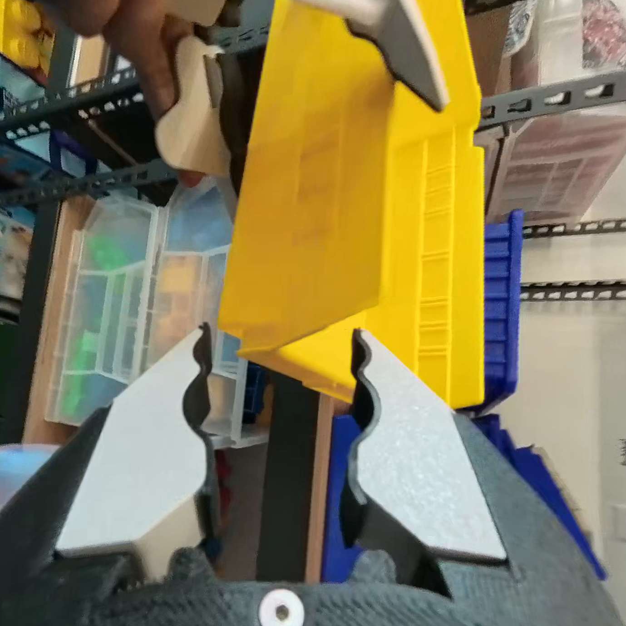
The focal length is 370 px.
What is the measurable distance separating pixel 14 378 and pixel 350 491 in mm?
650

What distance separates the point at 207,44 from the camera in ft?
0.672

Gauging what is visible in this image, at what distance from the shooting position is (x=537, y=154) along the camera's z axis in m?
0.696

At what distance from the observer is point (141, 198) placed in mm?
594

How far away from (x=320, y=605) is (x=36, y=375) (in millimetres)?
632

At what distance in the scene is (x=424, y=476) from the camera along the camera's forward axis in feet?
0.237

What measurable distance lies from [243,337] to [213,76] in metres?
0.139

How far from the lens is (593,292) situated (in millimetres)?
886

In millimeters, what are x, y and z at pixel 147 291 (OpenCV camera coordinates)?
(-238, -25, 509)

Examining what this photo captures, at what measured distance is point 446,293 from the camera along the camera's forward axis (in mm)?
346

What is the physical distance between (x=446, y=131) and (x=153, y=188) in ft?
1.359

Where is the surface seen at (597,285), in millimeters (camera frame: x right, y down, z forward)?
(620, -47, 881)

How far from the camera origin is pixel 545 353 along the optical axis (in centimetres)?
90.6

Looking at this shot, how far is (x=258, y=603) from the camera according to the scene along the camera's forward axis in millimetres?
45

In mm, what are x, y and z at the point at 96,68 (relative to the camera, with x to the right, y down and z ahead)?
(-372, -403, 651)

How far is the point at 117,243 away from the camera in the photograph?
55.4 centimetres

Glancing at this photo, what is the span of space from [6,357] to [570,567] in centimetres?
93.7
